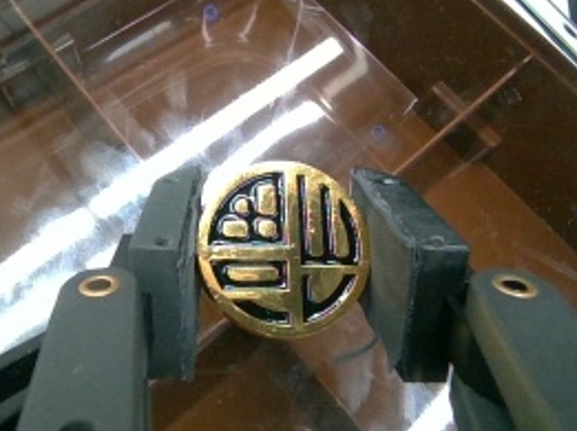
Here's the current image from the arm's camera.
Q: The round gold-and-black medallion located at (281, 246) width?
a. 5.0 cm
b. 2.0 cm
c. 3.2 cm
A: c. 3.2 cm
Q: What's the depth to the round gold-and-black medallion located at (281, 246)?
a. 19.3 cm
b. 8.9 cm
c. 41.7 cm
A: b. 8.9 cm
